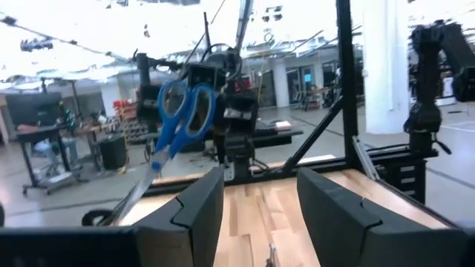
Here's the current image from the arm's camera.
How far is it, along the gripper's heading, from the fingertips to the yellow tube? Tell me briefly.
I don't see any yellow tube in this image.
how much further forward from the jaw tips to the scissors
Use a full sentence.
The remaining forward travel before the fingers are even with the scissors is 5.9 inches.
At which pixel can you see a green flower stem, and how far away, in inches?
This image doesn't seem to have a green flower stem in it.
